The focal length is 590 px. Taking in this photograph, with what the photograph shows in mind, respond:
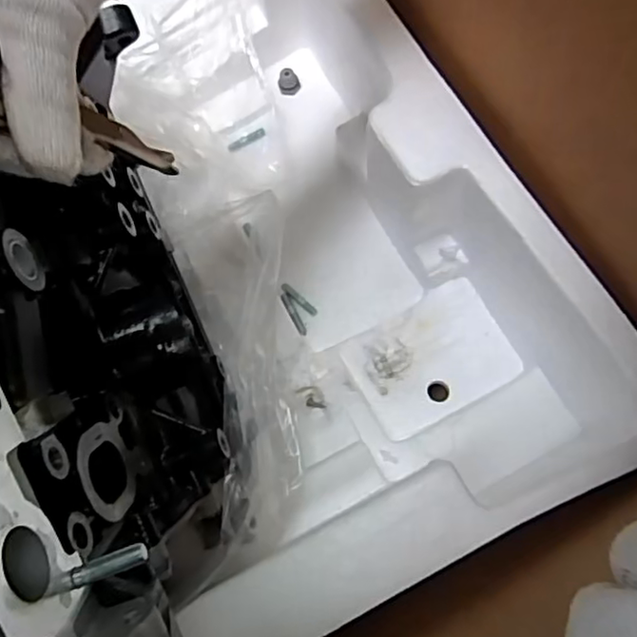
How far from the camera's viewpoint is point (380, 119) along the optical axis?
45.3 cm

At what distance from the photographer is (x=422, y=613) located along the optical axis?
365 mm

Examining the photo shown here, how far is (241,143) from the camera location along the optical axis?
645 mm

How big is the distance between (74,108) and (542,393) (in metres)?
0.423

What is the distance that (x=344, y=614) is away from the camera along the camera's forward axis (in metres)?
0.361

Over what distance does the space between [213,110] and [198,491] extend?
433 millimetres

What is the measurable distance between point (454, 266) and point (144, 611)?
1.359 ft

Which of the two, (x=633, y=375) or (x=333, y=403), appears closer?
(x=633, y=375)

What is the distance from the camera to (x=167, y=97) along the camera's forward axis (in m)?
0.624

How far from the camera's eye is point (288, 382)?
539 millimetres

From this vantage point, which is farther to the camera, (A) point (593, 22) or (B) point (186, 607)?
(B) point (186, 607)

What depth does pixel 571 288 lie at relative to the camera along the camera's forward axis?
40.9 centimetres

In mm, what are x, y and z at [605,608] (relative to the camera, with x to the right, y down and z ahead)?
(75, 76, 154)

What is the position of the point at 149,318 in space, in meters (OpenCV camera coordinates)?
(-0.102, 0.000, 0.358)

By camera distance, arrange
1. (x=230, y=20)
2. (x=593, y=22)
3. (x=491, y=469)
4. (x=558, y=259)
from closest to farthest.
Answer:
(x=593, y=22) → (x=558, y=259) → (x=491, y=469) → (x=230, y=20)

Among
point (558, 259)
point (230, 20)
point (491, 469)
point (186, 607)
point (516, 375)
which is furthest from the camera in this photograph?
point (230, 20)

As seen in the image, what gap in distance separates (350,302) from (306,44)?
31.4cm

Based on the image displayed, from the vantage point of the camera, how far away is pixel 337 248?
0.607m

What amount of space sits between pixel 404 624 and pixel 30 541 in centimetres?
24.6

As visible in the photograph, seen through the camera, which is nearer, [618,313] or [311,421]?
[618,313]

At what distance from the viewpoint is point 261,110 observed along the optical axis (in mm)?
645

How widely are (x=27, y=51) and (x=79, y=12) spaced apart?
0.027 m

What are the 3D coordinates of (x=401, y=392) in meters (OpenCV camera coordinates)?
(0.078, 0.069, 0.552)
